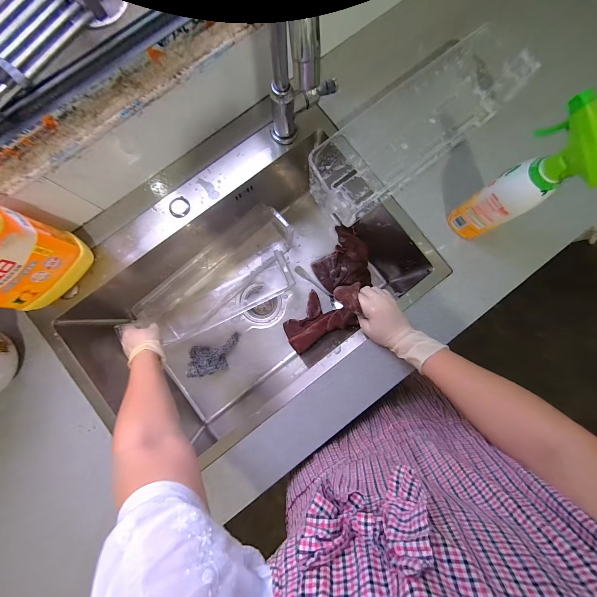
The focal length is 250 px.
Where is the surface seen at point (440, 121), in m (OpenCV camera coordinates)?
(0.278, -0.345, 0.495)

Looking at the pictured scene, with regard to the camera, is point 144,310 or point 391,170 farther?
point 144,310

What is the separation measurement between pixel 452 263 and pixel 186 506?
538mm

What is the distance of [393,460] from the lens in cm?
35.6

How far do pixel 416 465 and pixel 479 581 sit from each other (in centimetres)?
16.6

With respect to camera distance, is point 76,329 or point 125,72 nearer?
point 125,72

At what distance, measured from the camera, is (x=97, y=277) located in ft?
1.561

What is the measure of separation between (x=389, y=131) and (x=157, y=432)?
627mm

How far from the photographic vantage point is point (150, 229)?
0.483m

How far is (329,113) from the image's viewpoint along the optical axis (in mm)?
506

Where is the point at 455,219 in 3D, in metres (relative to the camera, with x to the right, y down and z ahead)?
(0.289, -0.146, 0.465)

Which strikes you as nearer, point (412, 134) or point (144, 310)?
point (412, 134)

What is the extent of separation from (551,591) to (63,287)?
67.1 cm

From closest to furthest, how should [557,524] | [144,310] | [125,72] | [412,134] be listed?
[557,524] → [125,72] → [412,134] → [144,310]

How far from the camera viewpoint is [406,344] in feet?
1.350

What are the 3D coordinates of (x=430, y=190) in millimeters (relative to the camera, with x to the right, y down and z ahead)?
(257, -209, 491)

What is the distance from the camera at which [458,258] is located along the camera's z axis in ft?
1.587

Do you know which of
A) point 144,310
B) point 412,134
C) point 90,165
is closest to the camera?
point 90,165

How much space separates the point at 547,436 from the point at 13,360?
0.757 m

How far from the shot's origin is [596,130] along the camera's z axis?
0.263 metres

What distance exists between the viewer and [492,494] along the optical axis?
24.4 cm

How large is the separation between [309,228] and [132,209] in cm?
40.8

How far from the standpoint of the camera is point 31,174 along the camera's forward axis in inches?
13.73
